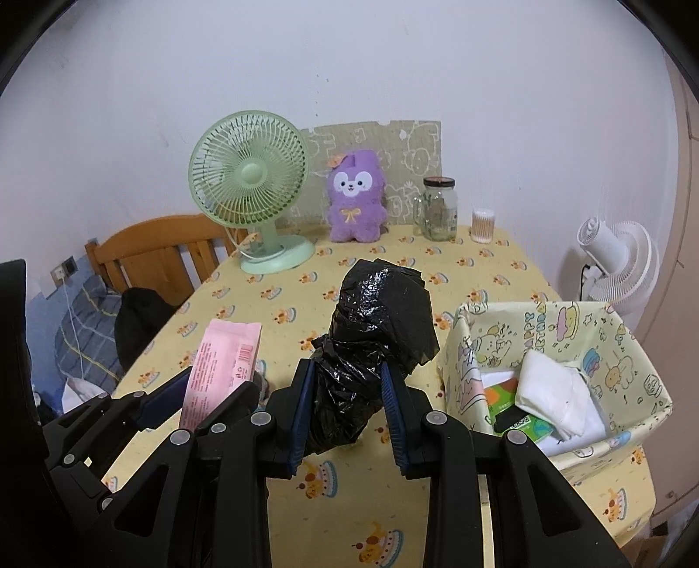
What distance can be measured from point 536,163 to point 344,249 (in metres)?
0.575

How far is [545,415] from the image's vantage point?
17.2 centimetres

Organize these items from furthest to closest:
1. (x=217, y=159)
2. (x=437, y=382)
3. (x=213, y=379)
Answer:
(x=217, y=159) → (x=437, y=382) → (x=213, y=379)

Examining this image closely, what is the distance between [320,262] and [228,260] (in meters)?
0.253

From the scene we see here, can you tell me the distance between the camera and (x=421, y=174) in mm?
609

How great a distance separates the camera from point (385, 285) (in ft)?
0.383

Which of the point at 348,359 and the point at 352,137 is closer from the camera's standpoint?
the point at 348,359

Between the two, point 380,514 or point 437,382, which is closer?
point 380,514

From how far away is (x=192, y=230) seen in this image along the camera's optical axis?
736 millimetres

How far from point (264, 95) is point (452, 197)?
0.536 meters

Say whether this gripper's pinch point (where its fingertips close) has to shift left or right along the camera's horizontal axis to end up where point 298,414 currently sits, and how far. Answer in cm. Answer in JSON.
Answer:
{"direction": "left", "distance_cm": 1.7}

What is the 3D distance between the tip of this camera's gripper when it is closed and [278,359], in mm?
224

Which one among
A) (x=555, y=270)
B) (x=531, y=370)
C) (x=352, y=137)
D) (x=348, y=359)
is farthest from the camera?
(x=555, y=270)

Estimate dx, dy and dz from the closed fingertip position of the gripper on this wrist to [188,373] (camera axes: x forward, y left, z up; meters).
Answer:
(0.010, 0.098, -0.008)

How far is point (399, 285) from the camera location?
0.118 m

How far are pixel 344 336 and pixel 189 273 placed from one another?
0.948m

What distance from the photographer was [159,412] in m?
0.112

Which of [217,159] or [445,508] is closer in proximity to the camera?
[445,508]

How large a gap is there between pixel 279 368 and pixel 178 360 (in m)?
0.170

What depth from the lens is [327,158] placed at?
2.022 feet

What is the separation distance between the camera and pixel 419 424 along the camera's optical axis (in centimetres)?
7.5

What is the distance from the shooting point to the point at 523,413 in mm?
185

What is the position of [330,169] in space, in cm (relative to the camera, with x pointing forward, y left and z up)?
(63.2, 4.4, 33.3)

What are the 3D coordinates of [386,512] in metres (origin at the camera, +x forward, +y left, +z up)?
(0.167, -0.032, -0.173)

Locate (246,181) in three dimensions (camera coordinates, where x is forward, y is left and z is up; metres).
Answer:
(0.389, 0.165, 0.194)

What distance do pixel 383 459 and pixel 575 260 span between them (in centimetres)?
87.9

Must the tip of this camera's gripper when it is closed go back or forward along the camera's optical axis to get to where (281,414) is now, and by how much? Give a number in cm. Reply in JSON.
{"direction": "back", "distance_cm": 4.7}
